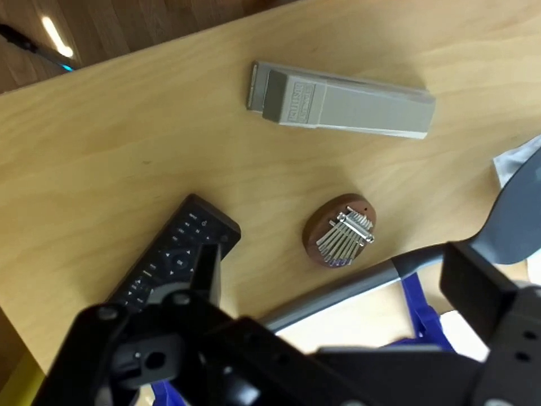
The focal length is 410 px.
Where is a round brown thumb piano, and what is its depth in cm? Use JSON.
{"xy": [340, 230], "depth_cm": 35.0}
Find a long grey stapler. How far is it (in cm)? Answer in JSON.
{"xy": [354, 101], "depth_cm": 28.0}
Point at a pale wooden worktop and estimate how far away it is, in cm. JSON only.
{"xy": [116, 140], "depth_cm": 32.5}
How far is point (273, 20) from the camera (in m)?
0.303
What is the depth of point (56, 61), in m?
0.982
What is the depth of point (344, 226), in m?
0.350
